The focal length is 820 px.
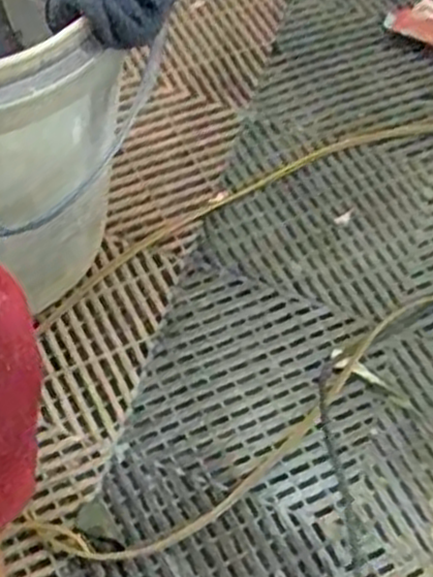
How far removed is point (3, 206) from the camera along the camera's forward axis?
1.806 ft

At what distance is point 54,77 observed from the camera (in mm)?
475

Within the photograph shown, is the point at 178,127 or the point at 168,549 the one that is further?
the point at 178,127

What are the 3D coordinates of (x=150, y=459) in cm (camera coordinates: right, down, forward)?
(-5.5, 14.3, 67.6)

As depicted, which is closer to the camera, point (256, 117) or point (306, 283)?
point (306, 283)

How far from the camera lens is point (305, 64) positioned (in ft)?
3.037

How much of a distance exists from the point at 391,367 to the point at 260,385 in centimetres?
12.0

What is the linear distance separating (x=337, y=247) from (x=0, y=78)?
0.425 metres

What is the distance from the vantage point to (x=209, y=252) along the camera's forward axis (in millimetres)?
783

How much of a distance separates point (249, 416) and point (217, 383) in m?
0.041

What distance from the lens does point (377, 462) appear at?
0.698 metres

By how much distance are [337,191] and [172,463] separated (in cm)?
32.8

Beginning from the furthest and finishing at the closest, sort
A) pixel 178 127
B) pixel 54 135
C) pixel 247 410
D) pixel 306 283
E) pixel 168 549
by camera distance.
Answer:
pixel 178 127 > pixel 306 283 > pixel 247 410 > pixel 168 549 > pixel 54 135

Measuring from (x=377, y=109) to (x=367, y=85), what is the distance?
0.050m

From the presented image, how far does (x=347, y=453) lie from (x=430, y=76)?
46.1cm

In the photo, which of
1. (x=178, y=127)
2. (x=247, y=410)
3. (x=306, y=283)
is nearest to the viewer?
(x=247, y=410)

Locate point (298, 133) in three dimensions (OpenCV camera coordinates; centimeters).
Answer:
(8.3, -16.0, 87.5)

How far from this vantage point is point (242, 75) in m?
0.899

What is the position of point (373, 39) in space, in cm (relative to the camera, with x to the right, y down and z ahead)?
(17.2, -27.6, 94.8)

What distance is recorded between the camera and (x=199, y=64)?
910 mm

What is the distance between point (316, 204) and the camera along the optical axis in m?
0.822

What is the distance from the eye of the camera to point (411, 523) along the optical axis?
2.226 ft
